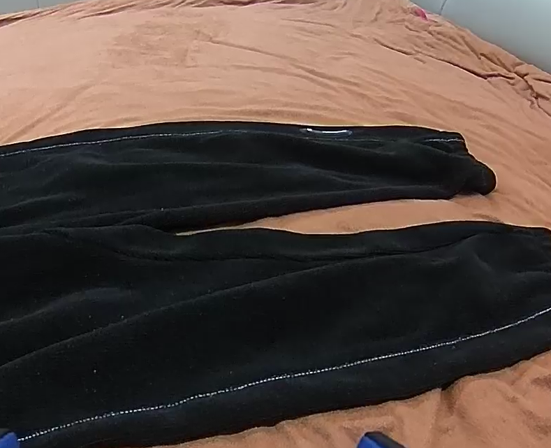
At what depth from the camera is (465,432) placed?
0.283 m

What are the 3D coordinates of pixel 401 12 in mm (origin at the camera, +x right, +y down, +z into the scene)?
(400, -660, 1510)

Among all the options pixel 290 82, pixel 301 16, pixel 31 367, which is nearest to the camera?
pixel 31 367

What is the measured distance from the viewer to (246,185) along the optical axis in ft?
1.682

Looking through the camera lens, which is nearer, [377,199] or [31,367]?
[31,367]

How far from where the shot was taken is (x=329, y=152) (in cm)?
58.3

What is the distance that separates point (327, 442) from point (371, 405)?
0.040m

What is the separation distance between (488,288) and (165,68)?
65.5cm

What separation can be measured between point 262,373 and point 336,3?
1478mm

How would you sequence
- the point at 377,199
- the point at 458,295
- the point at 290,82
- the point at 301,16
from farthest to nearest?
the point at 301,16
the point at 290,82
the point at 377,199
the point at 458,295

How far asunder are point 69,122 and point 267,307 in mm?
445

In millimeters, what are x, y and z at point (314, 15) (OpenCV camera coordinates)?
(118, -561, 1339)

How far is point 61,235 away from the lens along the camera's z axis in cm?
38.9

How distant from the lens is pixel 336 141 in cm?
61.6

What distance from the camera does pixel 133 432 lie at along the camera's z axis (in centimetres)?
25.3

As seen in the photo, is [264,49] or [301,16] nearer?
[264,49]

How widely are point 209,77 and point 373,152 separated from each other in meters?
0.343

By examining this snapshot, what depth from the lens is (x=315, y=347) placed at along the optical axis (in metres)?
0.325

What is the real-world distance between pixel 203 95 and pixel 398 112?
11.15 inches

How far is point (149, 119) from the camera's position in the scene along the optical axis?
2.153 ft

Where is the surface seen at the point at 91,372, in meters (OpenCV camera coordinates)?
(-0.104, 0.083, 0.277)

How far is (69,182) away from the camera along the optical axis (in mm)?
495

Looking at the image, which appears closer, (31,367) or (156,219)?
(31,367)
